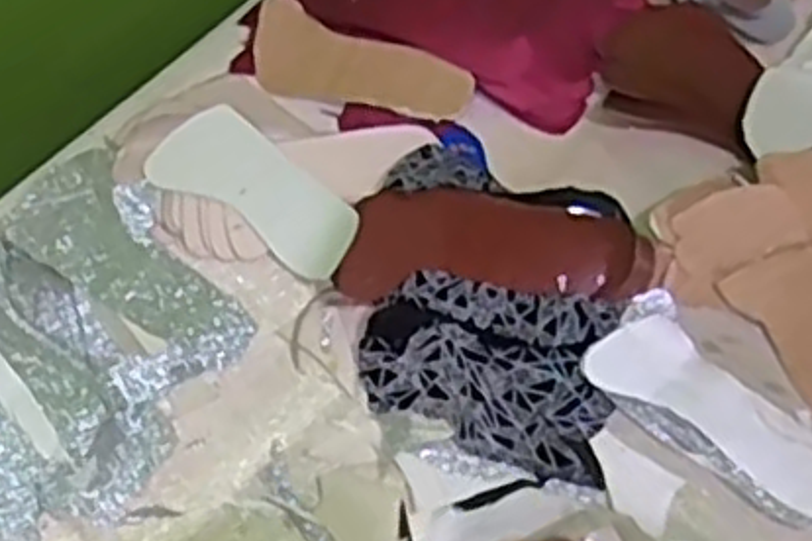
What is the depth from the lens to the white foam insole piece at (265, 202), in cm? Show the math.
Edge pixels: (168, 133), (349, 247)
Physical size across the view ≈ 14.7 cm
Apparent size = √((349 − 168)² + (247 − 133)²) = 214 px
Focal length ≈ 1140 px
Depth = focal length × physical size / apparent size = 1140 × 14.7 / 214 = 78.3 cm
